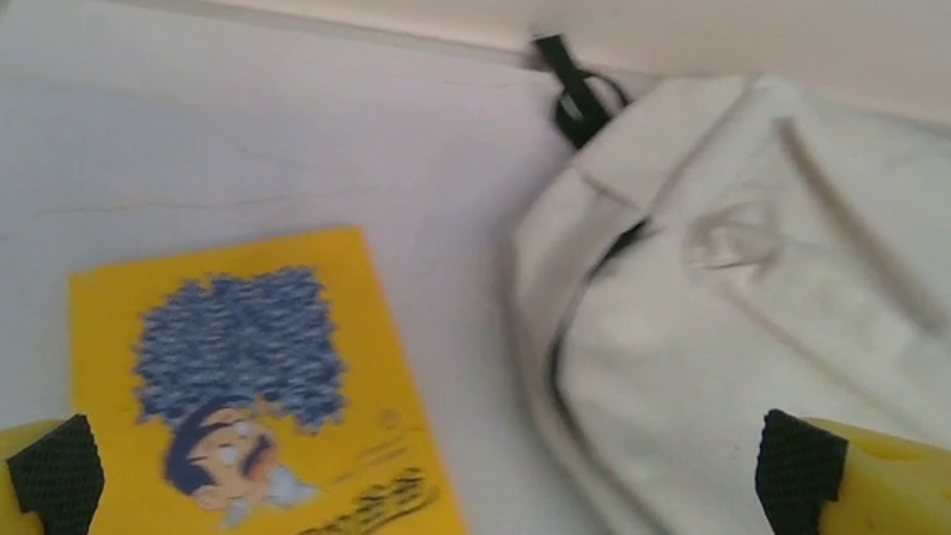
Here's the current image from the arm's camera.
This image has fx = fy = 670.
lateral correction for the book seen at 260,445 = left
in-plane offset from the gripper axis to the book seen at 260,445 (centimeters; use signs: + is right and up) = -6.7, -14.3
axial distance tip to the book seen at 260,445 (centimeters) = 13.4
